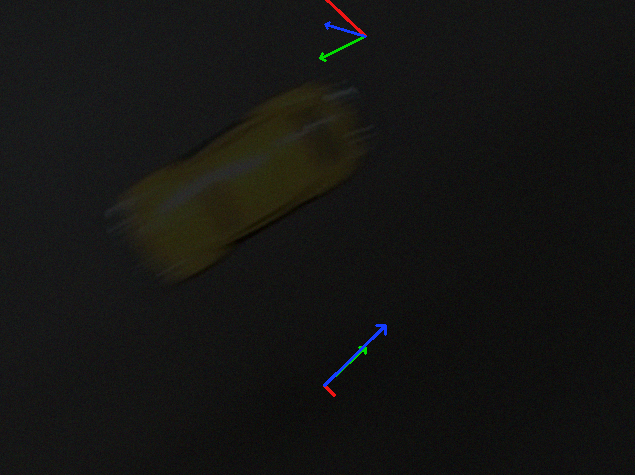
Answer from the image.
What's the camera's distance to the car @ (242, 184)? About 0.370 m
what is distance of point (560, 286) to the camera About 0.428 m
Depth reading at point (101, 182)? About 0.382 m
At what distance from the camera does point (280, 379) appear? About 0.404 m
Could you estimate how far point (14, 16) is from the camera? About 0.370 m
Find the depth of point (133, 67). About 0.382 m
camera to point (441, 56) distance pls About 0.409 m
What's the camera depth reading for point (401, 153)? About 0.408 m
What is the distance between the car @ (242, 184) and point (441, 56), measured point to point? About 0.111 m
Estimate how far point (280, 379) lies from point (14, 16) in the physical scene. About 0.202 m
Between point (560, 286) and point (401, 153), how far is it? About 0.101 m
